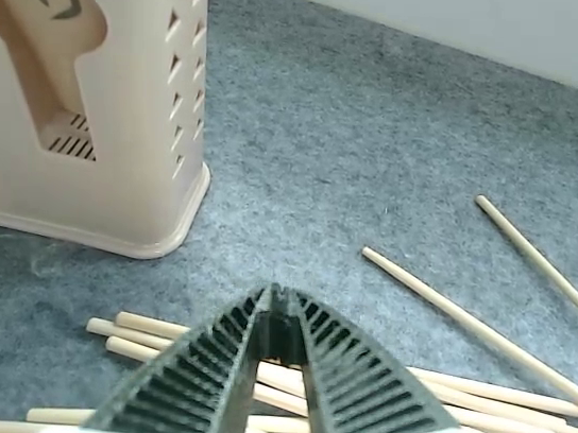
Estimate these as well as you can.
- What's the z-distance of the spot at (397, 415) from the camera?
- 0.080 meters
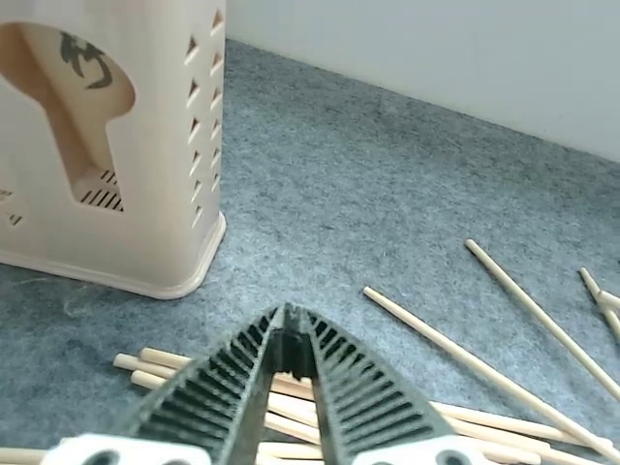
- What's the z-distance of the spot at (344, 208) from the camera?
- 0.299 meters
